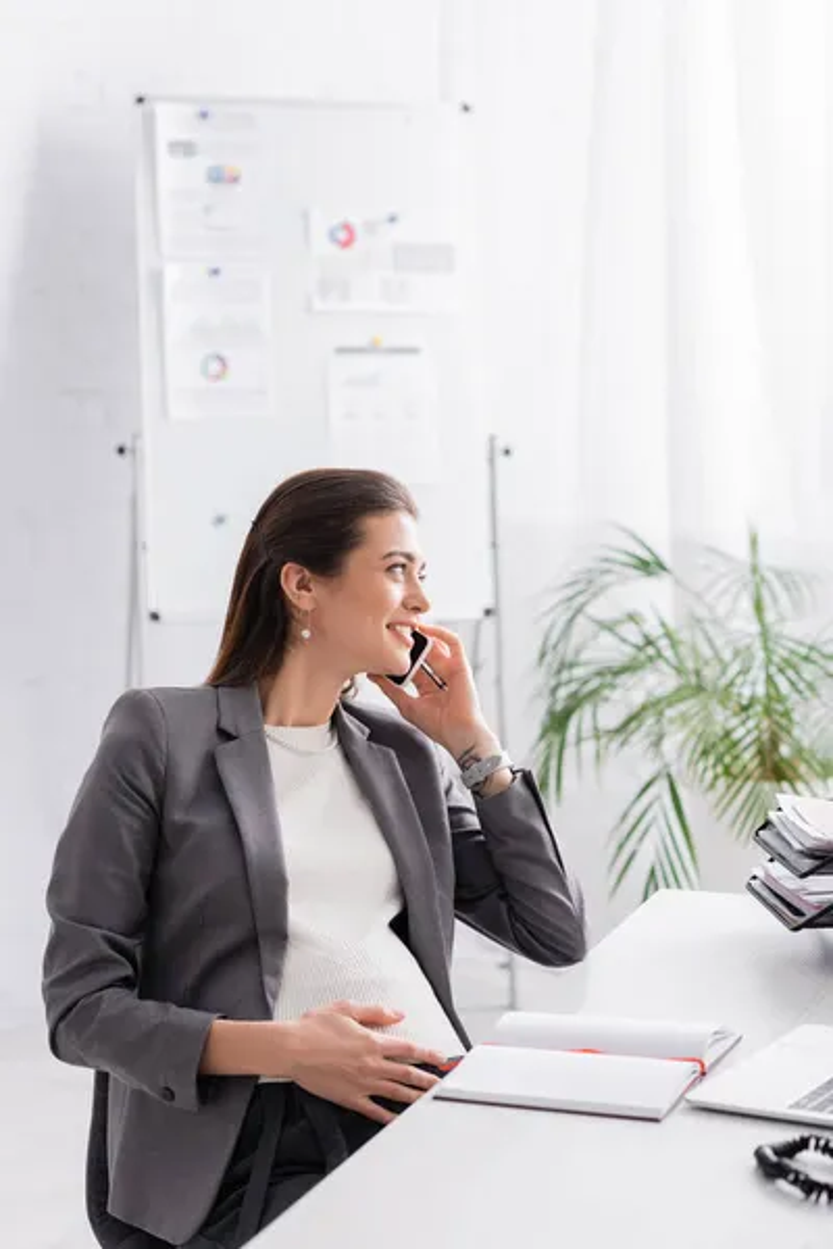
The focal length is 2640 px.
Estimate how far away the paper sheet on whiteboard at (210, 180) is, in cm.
519.8
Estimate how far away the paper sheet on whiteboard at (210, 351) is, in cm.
519.2
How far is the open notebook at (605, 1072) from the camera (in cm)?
279.1
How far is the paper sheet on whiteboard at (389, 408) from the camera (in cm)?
526.0
